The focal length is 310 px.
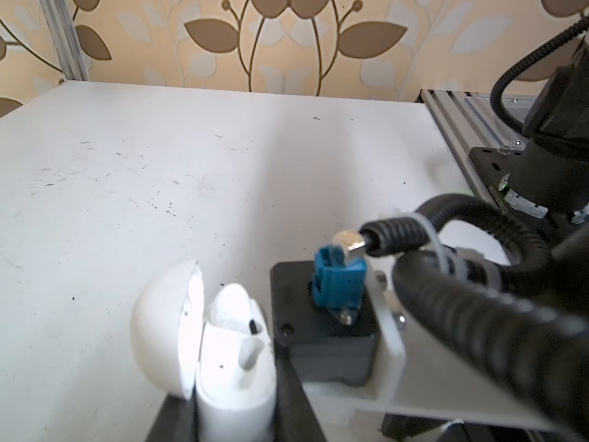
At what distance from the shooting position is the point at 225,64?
0.608m

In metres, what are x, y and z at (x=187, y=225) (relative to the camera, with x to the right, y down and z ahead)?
(-0.111, 0.004, 0.306)

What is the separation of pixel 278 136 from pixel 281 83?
0.229 m

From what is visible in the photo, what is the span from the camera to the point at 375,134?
0.476 meters

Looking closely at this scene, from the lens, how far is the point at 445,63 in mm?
590

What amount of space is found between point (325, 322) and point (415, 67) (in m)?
0.611

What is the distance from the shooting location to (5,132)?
40.7 centimetres

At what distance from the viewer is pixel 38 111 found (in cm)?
46.4

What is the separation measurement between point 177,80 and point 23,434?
62.8 cm

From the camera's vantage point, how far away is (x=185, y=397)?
7.3cm

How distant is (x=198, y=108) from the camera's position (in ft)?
1.659

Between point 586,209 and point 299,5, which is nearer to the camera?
point 586,209

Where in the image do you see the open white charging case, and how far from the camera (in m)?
(236,387), 0.076 m

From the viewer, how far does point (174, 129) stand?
44.7cm

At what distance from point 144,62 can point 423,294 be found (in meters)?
0.726

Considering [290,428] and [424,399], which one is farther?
[424,399]

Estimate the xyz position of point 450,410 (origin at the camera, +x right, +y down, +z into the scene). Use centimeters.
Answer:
(4.4, 5.2, 10.5)
